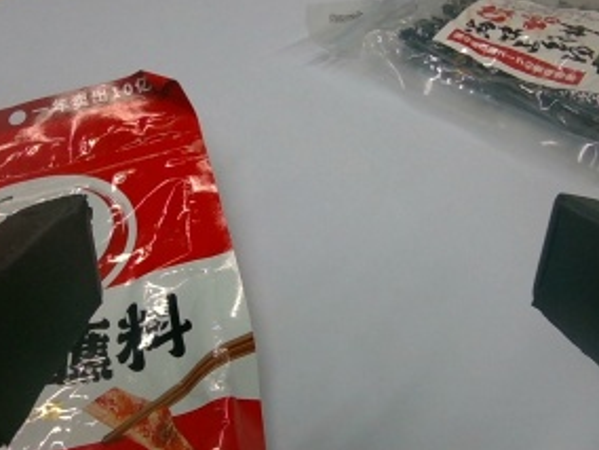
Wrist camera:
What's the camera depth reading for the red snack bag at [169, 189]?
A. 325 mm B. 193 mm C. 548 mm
B

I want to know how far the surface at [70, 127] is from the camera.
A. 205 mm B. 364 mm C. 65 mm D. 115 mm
A

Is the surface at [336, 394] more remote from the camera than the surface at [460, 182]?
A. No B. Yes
A

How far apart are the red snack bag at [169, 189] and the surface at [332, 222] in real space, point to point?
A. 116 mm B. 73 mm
B

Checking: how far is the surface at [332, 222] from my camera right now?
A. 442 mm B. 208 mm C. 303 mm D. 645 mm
B

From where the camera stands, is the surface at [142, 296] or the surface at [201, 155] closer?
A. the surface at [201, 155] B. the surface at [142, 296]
B

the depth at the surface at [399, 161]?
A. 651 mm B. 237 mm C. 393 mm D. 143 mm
B

